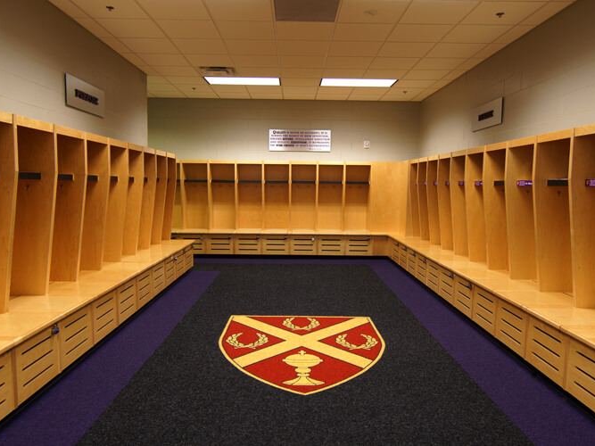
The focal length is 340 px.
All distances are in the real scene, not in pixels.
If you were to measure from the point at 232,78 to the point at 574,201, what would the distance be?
4560 millimetres

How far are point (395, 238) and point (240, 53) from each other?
3.51 meters

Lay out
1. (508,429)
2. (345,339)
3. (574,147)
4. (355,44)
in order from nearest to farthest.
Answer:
1. (508,429)
2. (574,147)
3. (345,339)
4. (355,44)

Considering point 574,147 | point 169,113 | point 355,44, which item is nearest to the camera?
point 574,147

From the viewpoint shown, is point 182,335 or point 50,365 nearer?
point 50,365

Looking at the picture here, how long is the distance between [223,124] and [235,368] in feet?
17.0

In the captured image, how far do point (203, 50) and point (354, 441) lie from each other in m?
4.21

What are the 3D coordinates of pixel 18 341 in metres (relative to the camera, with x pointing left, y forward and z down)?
(1.41, 1.73, 0.60)

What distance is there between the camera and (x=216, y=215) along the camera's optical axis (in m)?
6.37

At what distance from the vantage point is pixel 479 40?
12.1 feet

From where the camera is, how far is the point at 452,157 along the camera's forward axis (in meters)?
4.15

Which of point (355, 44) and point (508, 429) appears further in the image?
point (355, 44)

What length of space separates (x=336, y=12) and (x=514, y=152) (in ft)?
6.70

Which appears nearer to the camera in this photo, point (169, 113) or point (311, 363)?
point (311, 363)

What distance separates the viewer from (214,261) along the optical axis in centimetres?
570

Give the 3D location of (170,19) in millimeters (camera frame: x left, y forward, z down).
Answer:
(1233, 3326, -1985)

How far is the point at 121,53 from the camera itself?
14.0 feet

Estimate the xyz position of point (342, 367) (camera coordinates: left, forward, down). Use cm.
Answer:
(-31, 233, 98)

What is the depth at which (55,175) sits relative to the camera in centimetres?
236

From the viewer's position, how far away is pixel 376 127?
6.54 metres

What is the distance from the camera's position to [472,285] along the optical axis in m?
3.03

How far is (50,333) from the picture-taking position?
6.59 ft

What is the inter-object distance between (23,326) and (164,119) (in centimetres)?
541
